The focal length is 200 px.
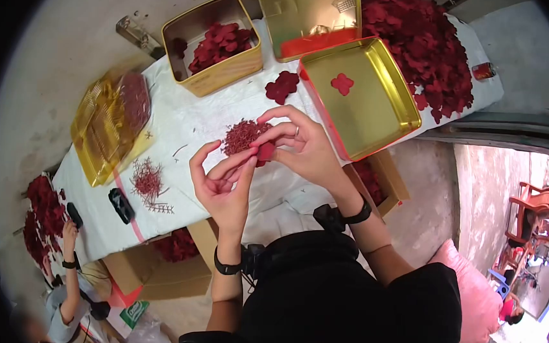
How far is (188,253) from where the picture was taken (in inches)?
36.12

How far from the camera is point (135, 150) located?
44.1cm

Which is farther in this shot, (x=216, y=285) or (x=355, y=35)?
(x=355, y=35)

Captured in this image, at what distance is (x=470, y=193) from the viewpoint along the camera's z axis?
3.452ft

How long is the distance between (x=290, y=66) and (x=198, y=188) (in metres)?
0.359

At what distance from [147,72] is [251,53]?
32.6 centimetres

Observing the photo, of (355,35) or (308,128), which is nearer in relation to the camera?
(308,128)

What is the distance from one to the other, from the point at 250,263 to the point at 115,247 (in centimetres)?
54.6

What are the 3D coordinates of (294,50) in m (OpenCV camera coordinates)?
(0.046, -0.325, 0.456)

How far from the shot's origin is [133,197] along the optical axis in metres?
0.454

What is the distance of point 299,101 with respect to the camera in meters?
0.438

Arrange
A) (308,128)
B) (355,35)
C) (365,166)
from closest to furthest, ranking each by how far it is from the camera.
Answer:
(308,128) < (355,35) < (365,166)

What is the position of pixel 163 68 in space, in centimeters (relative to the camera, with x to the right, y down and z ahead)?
(-29.9, -27.7, 41.5)

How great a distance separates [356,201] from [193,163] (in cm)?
24.2

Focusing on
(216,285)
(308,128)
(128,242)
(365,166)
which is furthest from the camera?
(365,166)

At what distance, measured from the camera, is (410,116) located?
1.395ft

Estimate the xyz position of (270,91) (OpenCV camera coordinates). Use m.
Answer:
(-0.010, -0.181, 0.423)

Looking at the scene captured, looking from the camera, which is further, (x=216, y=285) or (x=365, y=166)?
(x=365, y=166)

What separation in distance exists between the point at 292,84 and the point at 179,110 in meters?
0.281

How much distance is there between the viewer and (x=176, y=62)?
410mm

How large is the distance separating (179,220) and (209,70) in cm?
36.9

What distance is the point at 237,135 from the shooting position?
1.432 ft

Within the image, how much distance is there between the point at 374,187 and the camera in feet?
2.812
